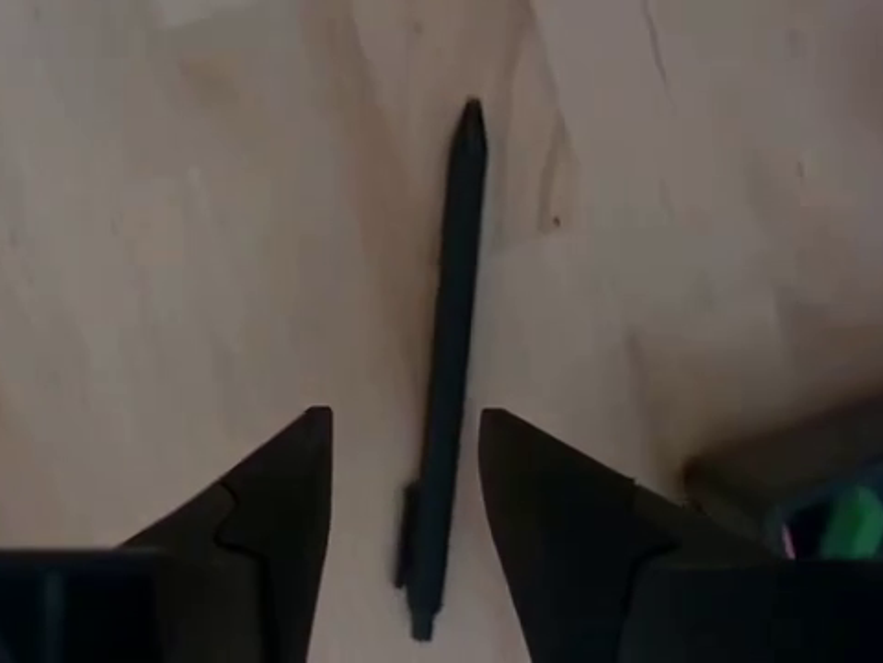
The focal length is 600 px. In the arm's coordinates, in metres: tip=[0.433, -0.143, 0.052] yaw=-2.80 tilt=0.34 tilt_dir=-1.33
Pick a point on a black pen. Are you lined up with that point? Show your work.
Black pen: at (449, 350)
Going straight down, the gripper lands at: (393, 404)
Error right in the image ~ 0.015 m
Error up in the image ~ 0.015 m
Image right, in the arm's axes = (cos(yaw), sin(yaw)) = (cos(-2.80), sin(-2.80)) = (-0.942, -0.335)
Image up, in the arm's axes = (-sin(yaw), cos(yaw)) = (0.335, -0.942)
Move = error right * image right + error up * image up = 0.015 * (-0.942, -0.335) + 0.015 * (0.335, -0.942) = (-0.009, -0.019) m
Goal = tip + move = (0.433, -0.143) + (-0.009, -0.019) = (0.424, -0.162) m
Length of the move = sqrt((-0.009)**2 + (-0.019)**2) = 0.021 m
Lined up (within 0.02 m)? 0.021 >= 0.02, so no
